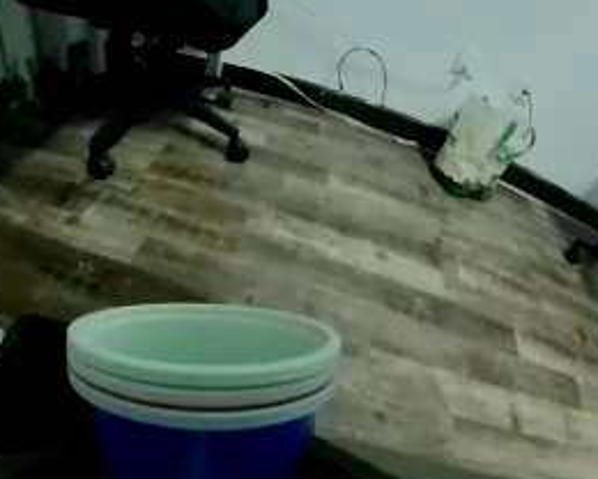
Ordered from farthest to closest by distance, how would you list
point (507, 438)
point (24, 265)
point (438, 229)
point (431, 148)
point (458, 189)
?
point (431, 148), point (458, 189), point (438, 229), point (507, 438), point (24, 265)

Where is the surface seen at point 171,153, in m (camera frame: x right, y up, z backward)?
(-0.356, 0.255, -0.947)

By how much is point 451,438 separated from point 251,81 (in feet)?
4.37

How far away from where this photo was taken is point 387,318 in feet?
2.50

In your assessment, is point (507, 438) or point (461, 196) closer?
point (507, 438)

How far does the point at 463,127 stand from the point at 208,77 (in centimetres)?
89.3

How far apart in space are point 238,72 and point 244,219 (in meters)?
0.79

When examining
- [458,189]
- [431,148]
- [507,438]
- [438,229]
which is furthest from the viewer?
[431,148]

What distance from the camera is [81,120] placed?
0.95 metres

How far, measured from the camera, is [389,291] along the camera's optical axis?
82.4 centimetres

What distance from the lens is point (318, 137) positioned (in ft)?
4.11

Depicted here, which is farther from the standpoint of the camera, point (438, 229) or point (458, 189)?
point (458, 189)

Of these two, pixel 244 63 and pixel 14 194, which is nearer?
pixel 14 194

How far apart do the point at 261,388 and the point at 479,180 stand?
52.23 inches

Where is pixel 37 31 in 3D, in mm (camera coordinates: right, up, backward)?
(-836, 752, -896)

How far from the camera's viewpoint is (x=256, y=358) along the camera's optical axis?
98 mm

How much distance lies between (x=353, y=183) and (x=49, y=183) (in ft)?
2.84

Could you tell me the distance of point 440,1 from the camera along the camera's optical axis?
1.11 m

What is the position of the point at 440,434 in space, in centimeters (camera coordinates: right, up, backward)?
(28.3, -35.6, -60.9)

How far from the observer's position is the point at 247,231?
81.5cm

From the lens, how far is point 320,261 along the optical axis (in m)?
0.82

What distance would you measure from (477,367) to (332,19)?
1171mm

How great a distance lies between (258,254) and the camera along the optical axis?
77.5 centimetres
